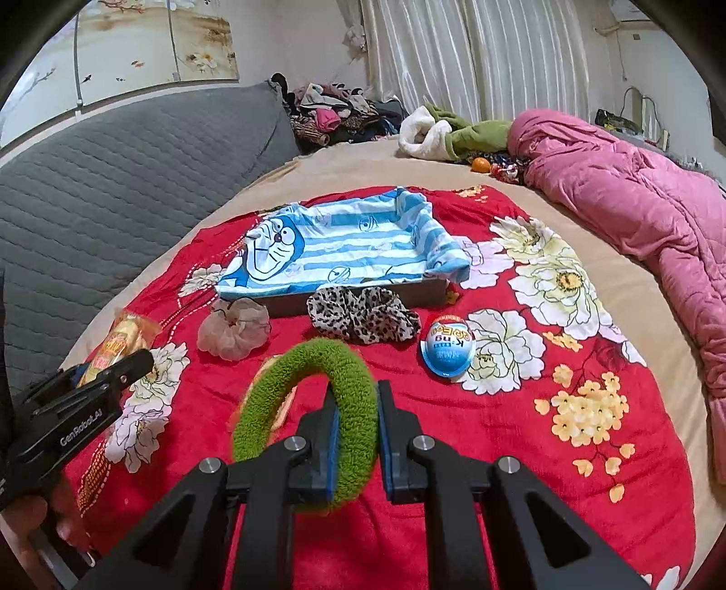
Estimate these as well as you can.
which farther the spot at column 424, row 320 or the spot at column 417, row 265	The spot at column 417, row 265.
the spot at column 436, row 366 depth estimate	240 mm.
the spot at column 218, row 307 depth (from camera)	314 mm.
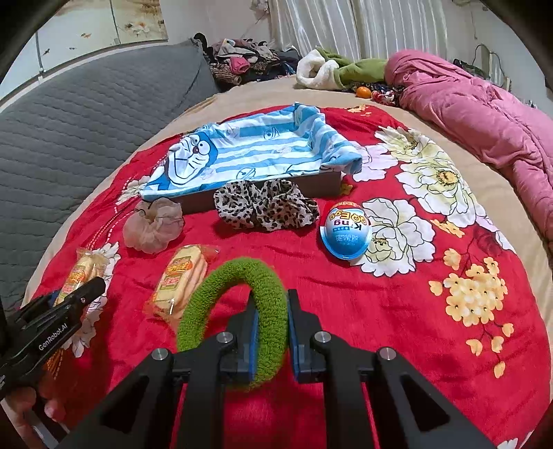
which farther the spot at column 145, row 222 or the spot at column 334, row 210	The spot at column 145, row 222.
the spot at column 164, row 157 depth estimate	473 mm.
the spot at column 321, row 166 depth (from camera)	246 mm.
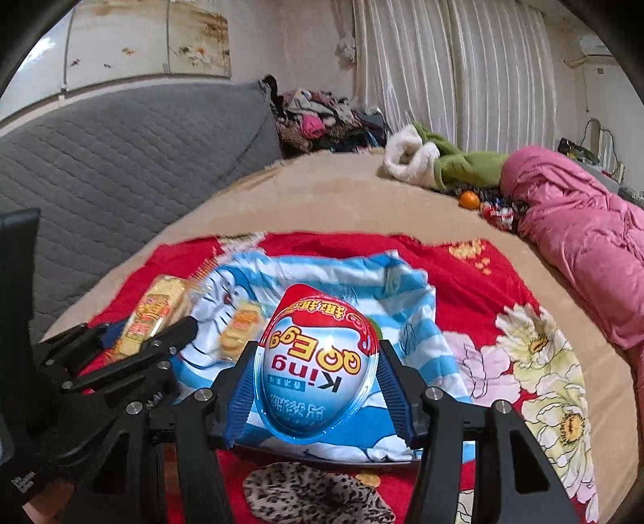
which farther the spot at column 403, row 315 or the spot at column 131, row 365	The spot at column 403, row 315.
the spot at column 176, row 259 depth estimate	485 mm.
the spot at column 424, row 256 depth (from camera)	387 mm.
